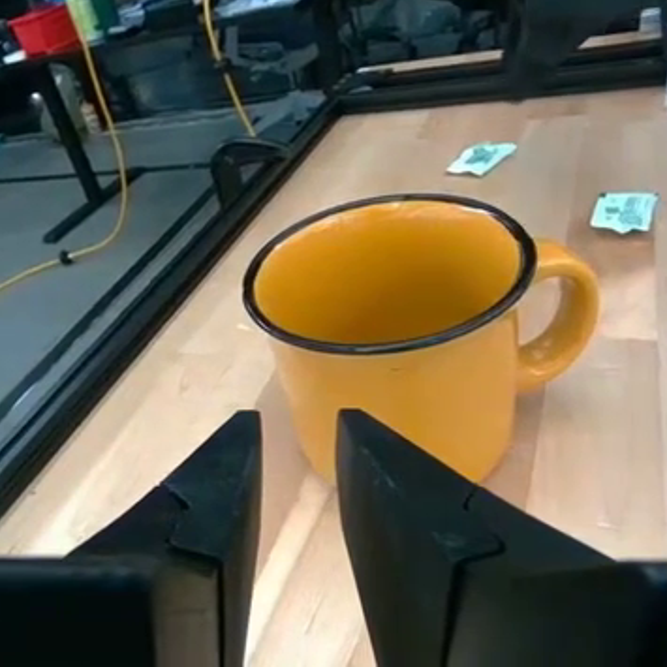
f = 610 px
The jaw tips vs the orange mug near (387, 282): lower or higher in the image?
lower

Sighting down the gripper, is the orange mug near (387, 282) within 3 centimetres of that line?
no

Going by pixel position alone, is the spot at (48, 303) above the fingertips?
yes

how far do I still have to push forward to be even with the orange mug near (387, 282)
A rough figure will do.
~7 inches

